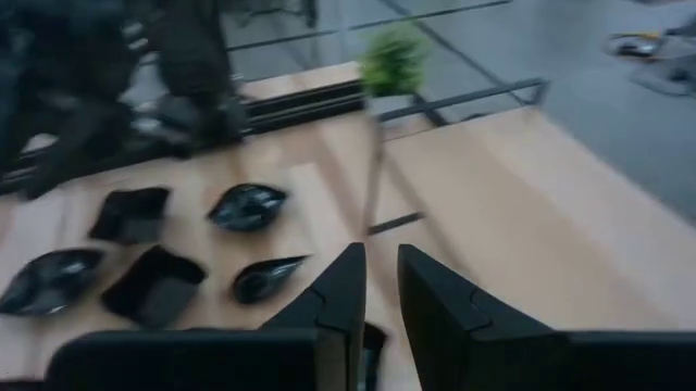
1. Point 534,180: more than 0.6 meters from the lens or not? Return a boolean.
False
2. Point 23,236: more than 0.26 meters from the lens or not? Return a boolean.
True
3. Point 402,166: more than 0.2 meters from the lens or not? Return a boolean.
True
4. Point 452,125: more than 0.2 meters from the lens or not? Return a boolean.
True
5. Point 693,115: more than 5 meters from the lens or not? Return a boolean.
False
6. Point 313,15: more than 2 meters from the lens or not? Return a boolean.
True
